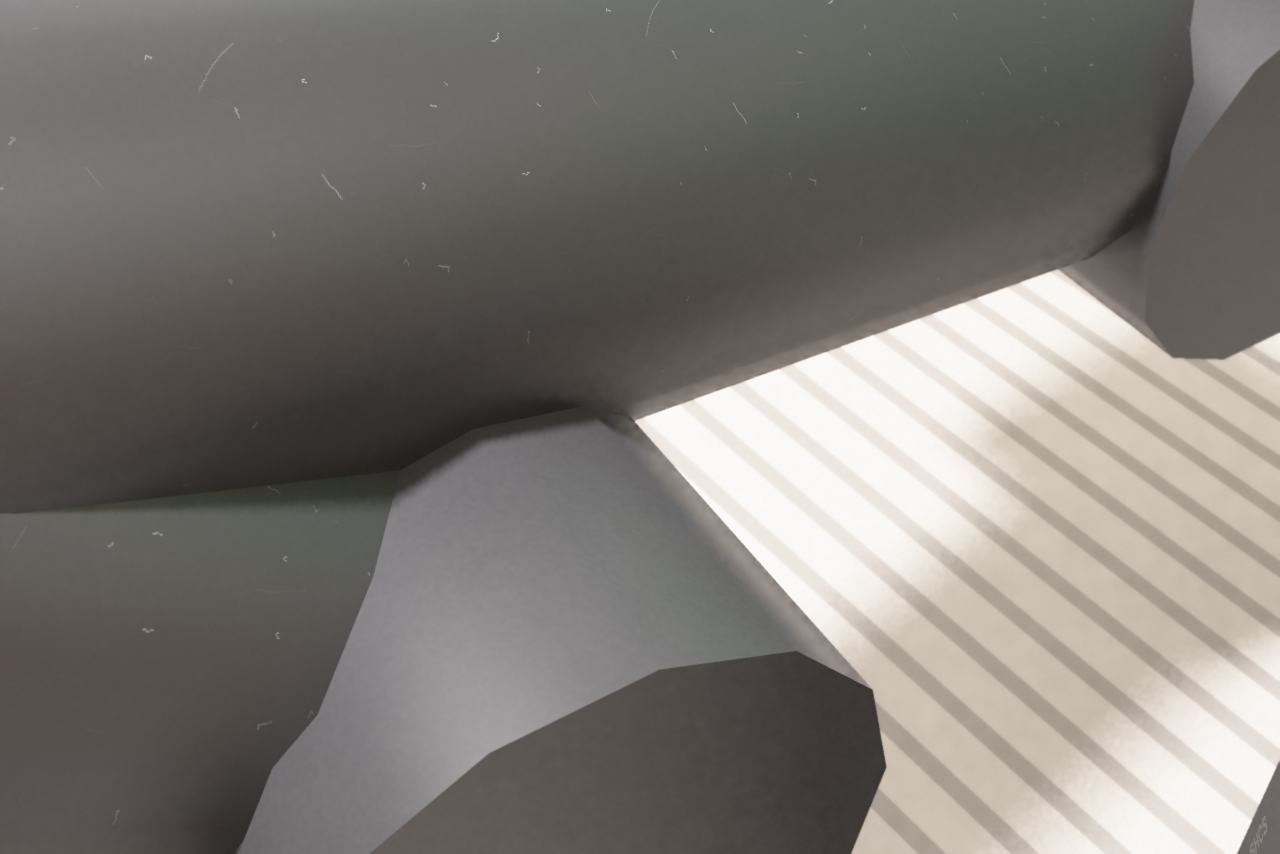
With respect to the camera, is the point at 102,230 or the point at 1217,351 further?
the point at 1217,351

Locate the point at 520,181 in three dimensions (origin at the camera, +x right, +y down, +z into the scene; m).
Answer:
(-0.012, -0.025, 0.162)

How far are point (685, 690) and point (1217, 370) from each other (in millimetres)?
410

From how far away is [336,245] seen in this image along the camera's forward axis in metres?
0.146

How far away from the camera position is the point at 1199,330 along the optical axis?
0.975ft

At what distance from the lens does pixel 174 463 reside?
5.44 inches

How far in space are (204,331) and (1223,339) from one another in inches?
8.74

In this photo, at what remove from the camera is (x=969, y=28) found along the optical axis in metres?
0.222

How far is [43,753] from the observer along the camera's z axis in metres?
0.131

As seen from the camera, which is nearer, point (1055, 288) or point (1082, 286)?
point (1082, 286)

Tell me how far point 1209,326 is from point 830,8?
127mm

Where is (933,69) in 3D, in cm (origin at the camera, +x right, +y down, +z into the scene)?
(3.9, -4.7, 21.4)

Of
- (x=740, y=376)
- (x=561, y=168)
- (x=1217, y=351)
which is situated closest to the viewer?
(x=561, y=168)

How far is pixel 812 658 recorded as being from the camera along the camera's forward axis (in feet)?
0.522

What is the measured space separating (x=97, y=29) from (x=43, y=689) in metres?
0.057

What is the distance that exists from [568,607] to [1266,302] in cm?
20.1

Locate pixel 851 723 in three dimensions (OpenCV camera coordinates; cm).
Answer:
(2.2, 3.1, 17.2)

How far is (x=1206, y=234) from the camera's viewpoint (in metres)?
0.278

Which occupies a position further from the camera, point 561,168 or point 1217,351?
point 1217,351

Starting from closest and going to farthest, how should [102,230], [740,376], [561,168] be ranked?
[102,230] → [561,168] → [740,376]

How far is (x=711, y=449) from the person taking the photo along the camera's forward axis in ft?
1.605

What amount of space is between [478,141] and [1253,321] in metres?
0.197

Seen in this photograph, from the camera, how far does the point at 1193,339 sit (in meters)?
0.298
